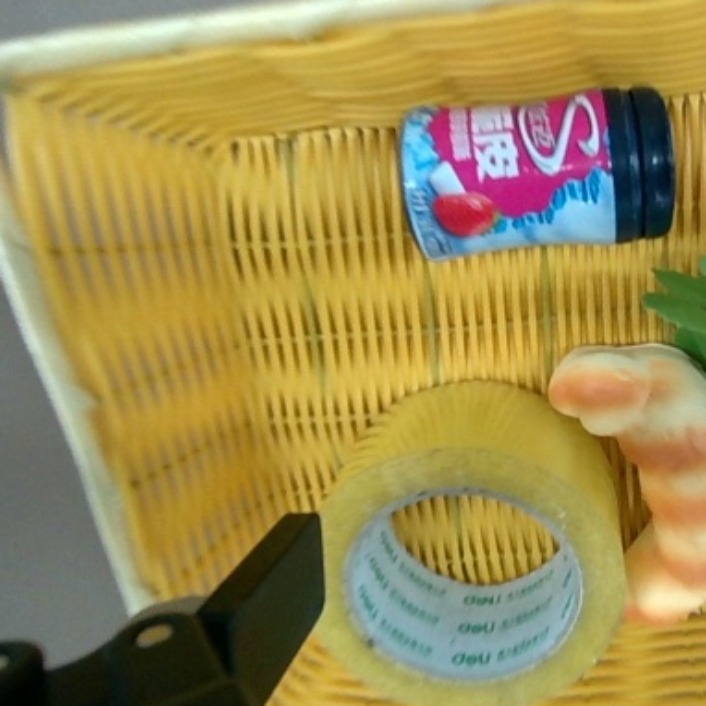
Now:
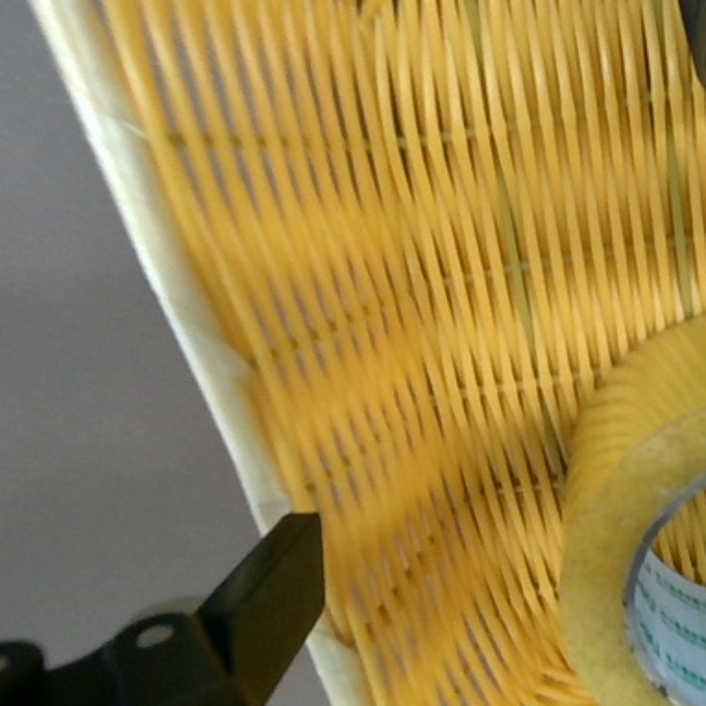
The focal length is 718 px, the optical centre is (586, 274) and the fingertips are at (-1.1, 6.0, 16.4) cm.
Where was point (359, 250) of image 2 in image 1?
[196, 318]
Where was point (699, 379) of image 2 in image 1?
[410, 435]
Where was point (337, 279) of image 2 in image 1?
[176, 338]
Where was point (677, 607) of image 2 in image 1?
[409, 588]
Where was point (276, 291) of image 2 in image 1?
[124, 348]
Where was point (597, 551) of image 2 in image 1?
[325, 544]
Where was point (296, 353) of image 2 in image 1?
[136, 391]
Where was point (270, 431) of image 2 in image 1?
[108, 446]
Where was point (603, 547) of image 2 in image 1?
[328, 542]
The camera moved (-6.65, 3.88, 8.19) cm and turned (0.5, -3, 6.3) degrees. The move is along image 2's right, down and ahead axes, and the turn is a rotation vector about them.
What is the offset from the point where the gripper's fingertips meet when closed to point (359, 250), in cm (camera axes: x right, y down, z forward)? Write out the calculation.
Match in image 1: (196, 318)
Lens distortion: small
Corrected for the turn = (196, 318) rotated by (-0.5, 3, -6.3) degrees = (250, 362)
Disparity in y = 362 − 250 = 112 px
Pixels from centre = 362 − 274 = 88 px
Depth = (focal length × move down − pixels from centre × move ahead) / disparity = (718 × 3.88 − 88 × 8.19) / 112 = (2785.84 − 720.72) / 112 = 2065.12 / 112 = 18.4 cm
Right of the camera = (x − centre x) × depth / focal length = (359 − 586) × 18.4 / 718 = -5.8 cm
Down from the camera = (y − centre y) × depth / focal length = (250 − 274) × 18.4 / 718 = -0.6 cm
Offset = (right, down, depth) − fingertips = (-5.8, -0.6, 18.4) − (-1.1, 6.0, 16.4) = (-4.7, -6.6, 2.0) cm
Between the fingers? no
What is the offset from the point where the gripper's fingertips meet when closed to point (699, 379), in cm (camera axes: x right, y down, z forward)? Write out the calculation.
Match in image 1: (410, 435)
Lens distortion: small
Corrected for the turn = (410, 435) rotated by (-0.5, 3, -6.3) degrees = (468, 456)
Disparity in x = 468 − 699 = -231 px
Pixels from centre = 468 − 586 = -118 px
Depth = (focal length × move right − pixels from centre × move ahead) / disparity = (718 × (-6.65) − (-118) × 8.19) / (-231) = (-4774.7 − (-966.42)) / (-231) = -3808.28 / (-231) = 16.5 cm
Right of the camera = (x − centre x) × depth / focal length = (699 − 586) × 16.5 / 718 = 2.6 cm
Down from the camera = (y − centre y) × depth / focal length = (379 − 274) × 16.5 / 718 = 2.4 cm
Offset = (right, down, depth) − fingertips = (2.6, 2.4, 16.5) − (-1.1, 6.0, 16.4) = (3.7, -3.6, 0.1) cm
Between the fingers? no
